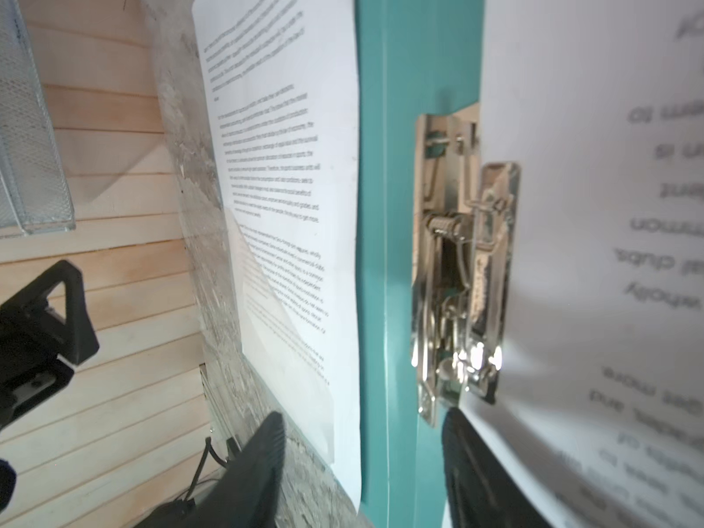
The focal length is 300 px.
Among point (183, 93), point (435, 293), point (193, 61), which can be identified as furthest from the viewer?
point (183, 93)

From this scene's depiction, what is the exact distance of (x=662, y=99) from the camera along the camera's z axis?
0.173 ft

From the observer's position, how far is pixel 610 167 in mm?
61

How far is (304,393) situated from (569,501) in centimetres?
16.9

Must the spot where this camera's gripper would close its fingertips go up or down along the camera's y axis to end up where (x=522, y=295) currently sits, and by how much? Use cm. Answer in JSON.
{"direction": "up", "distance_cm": 4.1}

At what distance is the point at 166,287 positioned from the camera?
0.604m

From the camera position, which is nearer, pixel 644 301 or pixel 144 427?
pixel 644 301

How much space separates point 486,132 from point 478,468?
8.0 centimetres

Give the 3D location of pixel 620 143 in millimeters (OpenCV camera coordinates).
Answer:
(55, -23, 58)

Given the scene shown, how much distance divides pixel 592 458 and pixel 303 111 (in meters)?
0.162

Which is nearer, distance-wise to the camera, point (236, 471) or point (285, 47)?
point (236, 471)

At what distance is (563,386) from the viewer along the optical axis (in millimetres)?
77

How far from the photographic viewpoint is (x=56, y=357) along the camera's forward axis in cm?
23.1

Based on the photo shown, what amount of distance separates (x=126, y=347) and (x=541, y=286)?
719mm

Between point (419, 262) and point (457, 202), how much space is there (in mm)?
22

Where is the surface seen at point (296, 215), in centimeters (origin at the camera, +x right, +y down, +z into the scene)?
(-3.2, -2.7, 17.3)

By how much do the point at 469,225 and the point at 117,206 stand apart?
2.075ft

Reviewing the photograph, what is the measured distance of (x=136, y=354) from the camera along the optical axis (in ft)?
1.965

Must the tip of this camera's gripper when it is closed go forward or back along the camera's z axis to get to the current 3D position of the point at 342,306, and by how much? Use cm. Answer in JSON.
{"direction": "forward", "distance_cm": 5.9}

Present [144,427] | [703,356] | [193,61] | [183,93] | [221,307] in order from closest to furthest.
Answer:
[703,356]
[193,61]
[183,93]
[221,307]
[144,427]

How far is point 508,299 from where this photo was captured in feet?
0.275

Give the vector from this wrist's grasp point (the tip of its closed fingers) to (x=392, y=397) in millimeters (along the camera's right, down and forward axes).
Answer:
(17, 9, 42)

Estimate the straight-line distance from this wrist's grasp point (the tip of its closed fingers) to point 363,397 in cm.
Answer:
6.5

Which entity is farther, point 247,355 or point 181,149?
point 181,149

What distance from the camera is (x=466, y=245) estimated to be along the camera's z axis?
0.091 metres

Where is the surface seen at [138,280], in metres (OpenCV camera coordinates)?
(-0.405, 0.028, 0.573)

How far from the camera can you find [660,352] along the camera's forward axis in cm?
6.1
